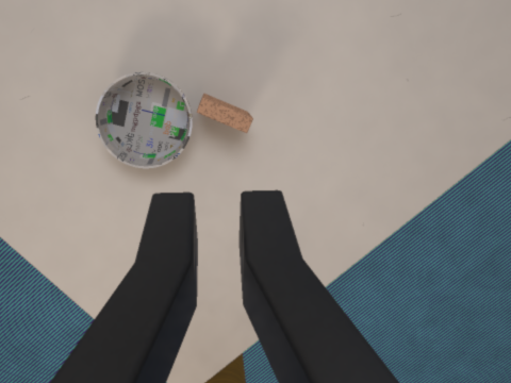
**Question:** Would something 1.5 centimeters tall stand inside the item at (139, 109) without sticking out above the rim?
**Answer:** yes

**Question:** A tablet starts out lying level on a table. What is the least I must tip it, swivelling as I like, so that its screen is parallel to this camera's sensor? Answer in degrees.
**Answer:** 18

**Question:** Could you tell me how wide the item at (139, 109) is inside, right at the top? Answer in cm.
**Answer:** 7.4

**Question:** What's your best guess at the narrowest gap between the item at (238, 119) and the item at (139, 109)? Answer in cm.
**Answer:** 0.5

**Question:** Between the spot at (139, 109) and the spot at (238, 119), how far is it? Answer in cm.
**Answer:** 9.7

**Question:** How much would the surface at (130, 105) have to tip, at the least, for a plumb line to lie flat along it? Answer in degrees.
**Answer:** 90

